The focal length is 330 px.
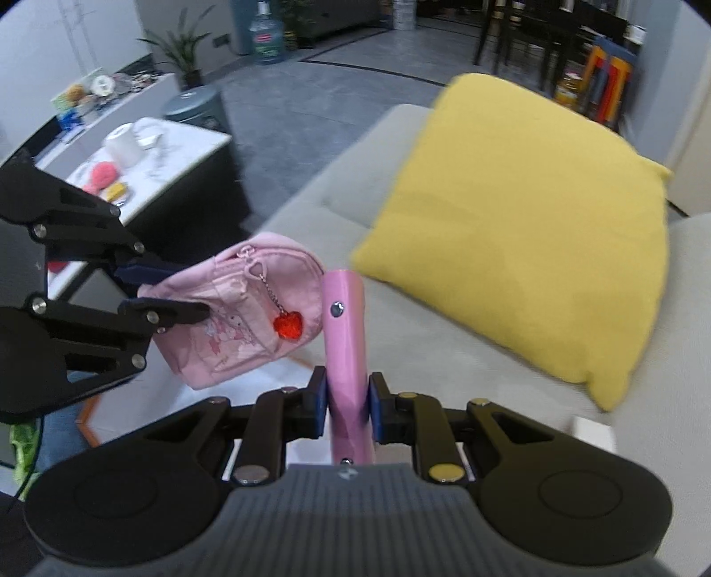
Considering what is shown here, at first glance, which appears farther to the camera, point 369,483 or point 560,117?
point 560,117

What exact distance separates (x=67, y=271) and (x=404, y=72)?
7.165ft

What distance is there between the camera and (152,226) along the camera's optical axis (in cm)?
64.2

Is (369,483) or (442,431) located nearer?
(369,483)

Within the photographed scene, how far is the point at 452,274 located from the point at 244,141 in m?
1.39

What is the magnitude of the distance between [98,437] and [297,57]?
112.26 inches

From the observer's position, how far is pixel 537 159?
35.0 centimetres

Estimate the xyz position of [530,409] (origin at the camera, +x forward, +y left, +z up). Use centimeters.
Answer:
(35.7, -22.9, -14.0)

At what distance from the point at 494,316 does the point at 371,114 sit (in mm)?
1418

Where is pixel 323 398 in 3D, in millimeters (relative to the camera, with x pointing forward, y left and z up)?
(112, 9, -35)

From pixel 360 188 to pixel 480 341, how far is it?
30.3 centimetres

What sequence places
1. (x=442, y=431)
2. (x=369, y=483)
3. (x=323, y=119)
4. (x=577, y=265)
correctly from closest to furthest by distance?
(x=369, y=483)
(x=442, y=431)
(x=577, y=265)
(x=323, y=119)

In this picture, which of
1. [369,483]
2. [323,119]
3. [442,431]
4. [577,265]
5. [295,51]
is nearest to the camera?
[369,483]

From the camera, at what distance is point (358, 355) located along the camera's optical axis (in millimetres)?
123

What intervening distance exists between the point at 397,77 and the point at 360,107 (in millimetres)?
566

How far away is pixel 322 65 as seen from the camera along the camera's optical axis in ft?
6.48

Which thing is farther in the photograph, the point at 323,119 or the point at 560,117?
the point at 323,119

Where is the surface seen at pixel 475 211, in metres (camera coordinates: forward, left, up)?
(0.373, -0.154, 0.107)

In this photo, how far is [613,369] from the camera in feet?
1.06

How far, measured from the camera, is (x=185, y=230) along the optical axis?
74.3 centimetres

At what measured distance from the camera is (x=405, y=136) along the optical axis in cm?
51.0

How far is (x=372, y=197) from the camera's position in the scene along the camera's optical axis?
20.21 inches

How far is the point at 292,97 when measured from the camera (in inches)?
65.39
